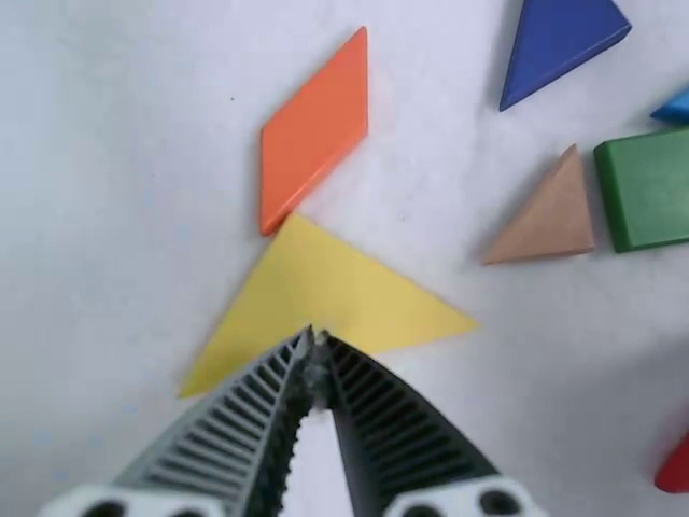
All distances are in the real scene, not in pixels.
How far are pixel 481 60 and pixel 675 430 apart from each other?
129mm

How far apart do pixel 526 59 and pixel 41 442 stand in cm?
19.5

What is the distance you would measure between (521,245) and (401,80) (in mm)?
66

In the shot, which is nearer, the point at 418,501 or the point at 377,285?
the point at 418,501

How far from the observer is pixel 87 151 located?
0.539 feet

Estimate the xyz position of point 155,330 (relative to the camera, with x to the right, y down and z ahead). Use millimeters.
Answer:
(-61, 22, 158)

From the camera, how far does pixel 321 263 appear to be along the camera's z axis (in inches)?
5.77

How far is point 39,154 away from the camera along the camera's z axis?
165 mm

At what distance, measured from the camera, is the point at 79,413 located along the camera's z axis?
0.157 m

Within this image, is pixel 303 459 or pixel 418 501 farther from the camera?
pixel 303 459

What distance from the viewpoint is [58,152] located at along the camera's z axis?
165mm

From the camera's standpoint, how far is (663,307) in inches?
5.86

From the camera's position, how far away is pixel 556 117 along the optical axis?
0.508ft

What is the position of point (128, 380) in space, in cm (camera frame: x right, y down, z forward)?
(-6.9, 3.9, 15.7)

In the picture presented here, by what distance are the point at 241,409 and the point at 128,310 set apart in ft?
0.265

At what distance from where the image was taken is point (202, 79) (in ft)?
0.537

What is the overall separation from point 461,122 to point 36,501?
0.184 metres

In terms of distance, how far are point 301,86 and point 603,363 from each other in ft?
0.423

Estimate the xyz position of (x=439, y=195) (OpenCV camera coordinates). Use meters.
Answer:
(0.031, -0.021, 0.155)

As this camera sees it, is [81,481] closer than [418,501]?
No

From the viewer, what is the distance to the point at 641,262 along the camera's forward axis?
5.91 inches
